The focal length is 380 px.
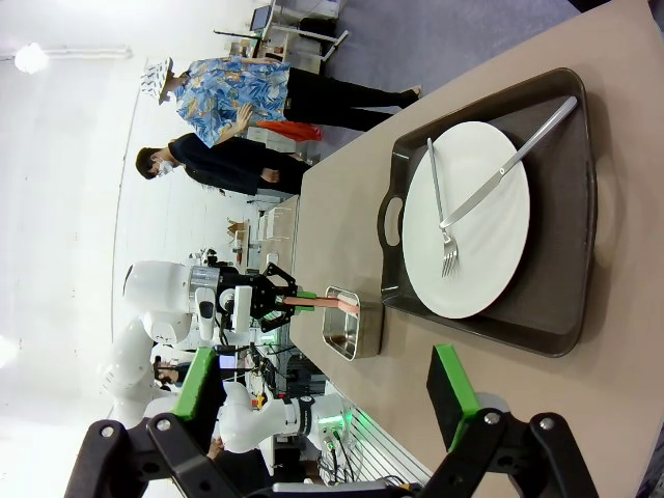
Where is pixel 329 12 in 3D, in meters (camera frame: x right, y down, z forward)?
(-0.039, -2.614, 3.454)

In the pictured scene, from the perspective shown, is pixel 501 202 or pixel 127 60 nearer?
pixel 501 202

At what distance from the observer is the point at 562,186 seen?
1.099ft

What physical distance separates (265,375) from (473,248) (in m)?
2.220

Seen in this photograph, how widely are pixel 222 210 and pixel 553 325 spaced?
15.276 feet

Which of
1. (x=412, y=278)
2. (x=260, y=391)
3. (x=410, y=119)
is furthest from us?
(x=260, y=391)

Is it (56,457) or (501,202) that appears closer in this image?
(501,202)

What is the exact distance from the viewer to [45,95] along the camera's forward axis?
363.9cm

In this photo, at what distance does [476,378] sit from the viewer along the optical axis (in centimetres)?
44.3

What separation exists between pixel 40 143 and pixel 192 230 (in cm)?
248.0

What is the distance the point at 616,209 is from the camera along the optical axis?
10.93 inches

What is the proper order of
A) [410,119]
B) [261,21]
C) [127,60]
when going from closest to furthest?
[410,119] → [261,21] → [127,60]

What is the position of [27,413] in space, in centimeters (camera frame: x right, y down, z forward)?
(-419.2, 215.0, 358.8)

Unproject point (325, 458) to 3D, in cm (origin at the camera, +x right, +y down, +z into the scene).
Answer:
(-2.7, 70.2, 118.6)

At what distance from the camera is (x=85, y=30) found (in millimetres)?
3423

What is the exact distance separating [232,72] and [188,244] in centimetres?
307.3

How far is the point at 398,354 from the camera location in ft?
2.057

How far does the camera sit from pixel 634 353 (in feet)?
0.809

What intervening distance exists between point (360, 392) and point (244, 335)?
160.1 cm

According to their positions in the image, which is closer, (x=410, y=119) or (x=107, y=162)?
(x=410, y=119)

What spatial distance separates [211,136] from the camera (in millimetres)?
1928

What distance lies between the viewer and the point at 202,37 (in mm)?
4025

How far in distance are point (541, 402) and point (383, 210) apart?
0.411 m
